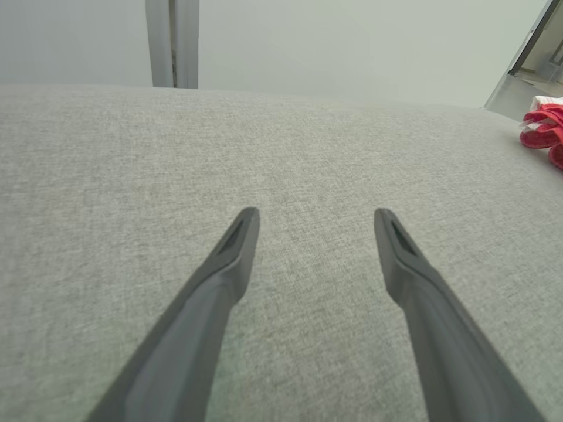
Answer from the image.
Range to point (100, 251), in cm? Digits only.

11.3

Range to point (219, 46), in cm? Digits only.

50.9

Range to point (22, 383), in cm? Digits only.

8.1

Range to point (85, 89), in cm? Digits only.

22.0

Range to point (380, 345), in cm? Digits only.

10.4

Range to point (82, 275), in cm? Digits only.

10.6

